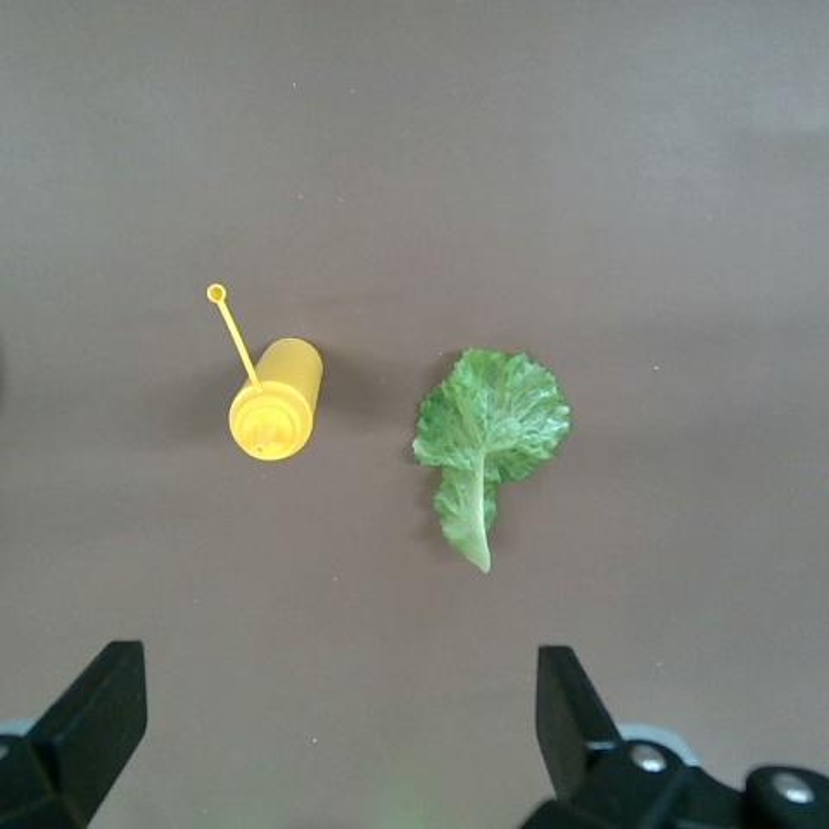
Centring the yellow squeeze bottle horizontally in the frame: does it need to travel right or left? Right.
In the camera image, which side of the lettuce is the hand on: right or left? Left.
